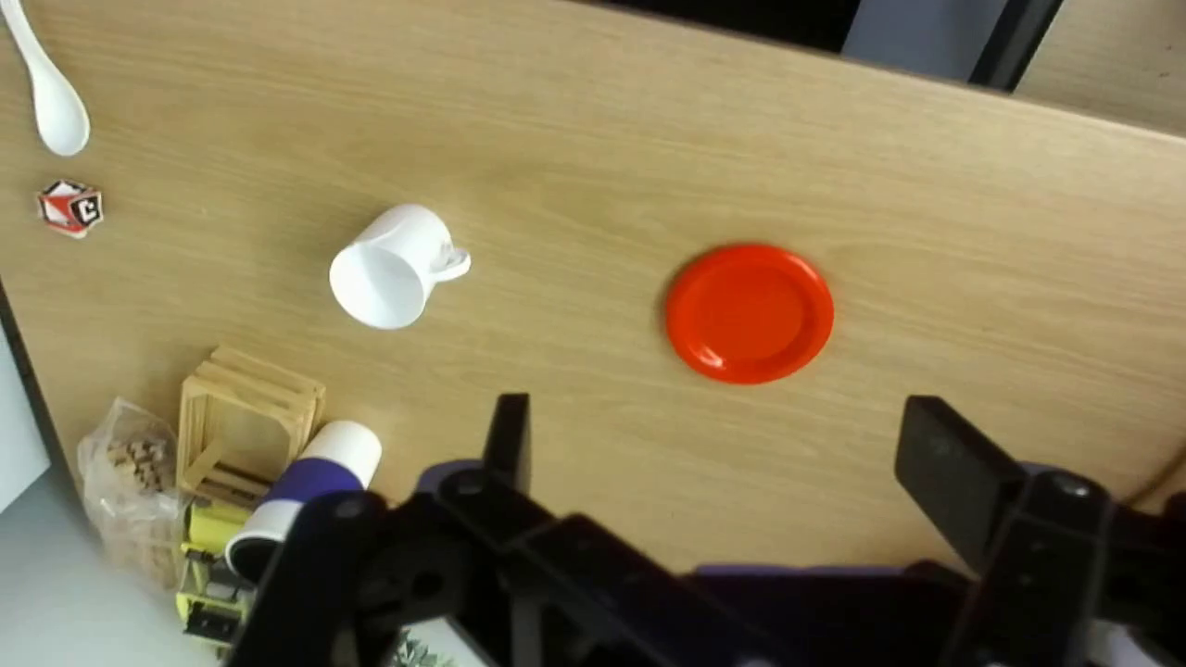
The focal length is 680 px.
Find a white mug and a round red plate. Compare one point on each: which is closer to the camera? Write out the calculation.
White mug: at (401, 257), depth: about 48.9 cm
Round red plate: at (751, 311), depth: about 56.3 cm
Depths: 48.9 < 56.3
Closer: white mug
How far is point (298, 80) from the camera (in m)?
0.501
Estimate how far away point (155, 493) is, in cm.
74.1
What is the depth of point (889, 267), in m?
0.531
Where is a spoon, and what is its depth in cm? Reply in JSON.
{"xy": [63, 123], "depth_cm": 53.2}
